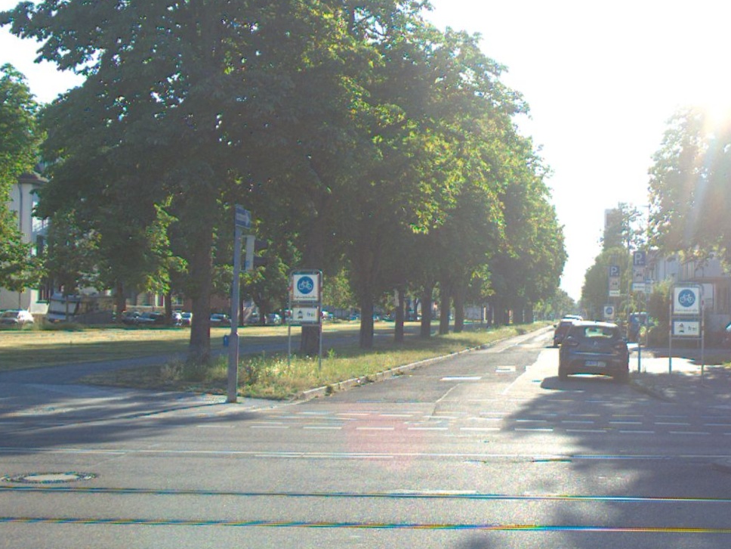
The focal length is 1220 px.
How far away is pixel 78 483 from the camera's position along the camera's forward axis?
35.8ft

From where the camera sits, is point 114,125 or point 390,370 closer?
point 114,125

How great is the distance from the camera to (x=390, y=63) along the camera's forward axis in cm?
3480

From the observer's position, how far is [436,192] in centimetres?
4982

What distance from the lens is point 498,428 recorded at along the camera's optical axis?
648 inches

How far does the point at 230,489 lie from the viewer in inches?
410

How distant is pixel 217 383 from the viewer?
2485 cm

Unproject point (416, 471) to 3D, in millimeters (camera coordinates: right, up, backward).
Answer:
(477, -1760, -11472)

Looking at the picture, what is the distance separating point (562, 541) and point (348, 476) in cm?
387

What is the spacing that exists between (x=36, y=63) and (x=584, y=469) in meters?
19.1

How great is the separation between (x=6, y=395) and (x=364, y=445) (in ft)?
32.7

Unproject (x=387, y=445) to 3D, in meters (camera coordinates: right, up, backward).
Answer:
(0.25, -1.91, -14.36)

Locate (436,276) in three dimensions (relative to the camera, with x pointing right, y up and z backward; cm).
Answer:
(379, -9, -6507)

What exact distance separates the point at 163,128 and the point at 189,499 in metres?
15.5

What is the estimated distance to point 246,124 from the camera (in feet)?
82.9

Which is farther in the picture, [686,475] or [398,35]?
[398,35]

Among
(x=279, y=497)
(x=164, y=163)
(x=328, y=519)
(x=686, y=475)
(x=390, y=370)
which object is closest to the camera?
(x=328, y=519)

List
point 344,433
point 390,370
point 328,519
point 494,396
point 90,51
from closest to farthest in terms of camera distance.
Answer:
point 328,519 < point 344,433 < point 494,396 < point 90,51 < point 390,370

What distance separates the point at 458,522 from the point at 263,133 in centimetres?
1764

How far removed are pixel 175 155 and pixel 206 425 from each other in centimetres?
917

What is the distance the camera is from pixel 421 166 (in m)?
42.9

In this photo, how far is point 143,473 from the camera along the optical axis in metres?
11.5

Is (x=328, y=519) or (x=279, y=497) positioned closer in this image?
(x=328, y=519)
